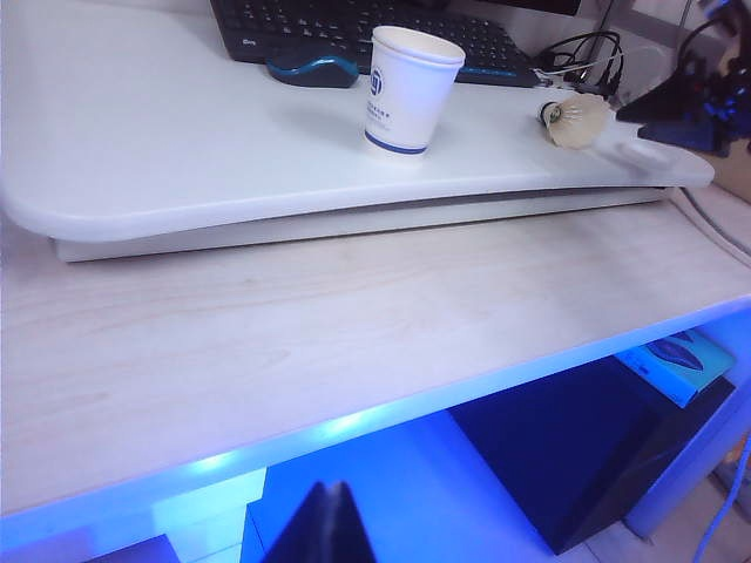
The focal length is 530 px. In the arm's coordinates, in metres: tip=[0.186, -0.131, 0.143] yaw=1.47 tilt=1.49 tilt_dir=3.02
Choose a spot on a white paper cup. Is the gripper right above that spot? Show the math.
White paper cup: at (415, 65)
Going straight down, the gripper lands: below the picture
Gap right in the picture: about 0.026 m
Gap up in the picture: about 0.354 m
Picture right, in the arm's axes = (cos(yaw), sin(yaw)) = (cos(1.47), sin(1.47)) = (0.101, 0.995)
Picture up, in the arm's axes = (-sin(yaw), cos(yaw)) = (-0.995, 0.101)
Move = gap right * picture right + gap up * picture up = 0.026 * (0.101, 0.995) + 0.354 * (-0.995, 0.101) = (-0.350, 0.062) m
Target = tip + move = (0.186, -0.131) + (-0.350, 0.062) = (-0.164, -0.069) m
Length of the move = sqrt((-0.350)^2 + 0.062^2) = 0.355 m
Lined up (within 0.02 m)? 0.355 >= 0.02, so no
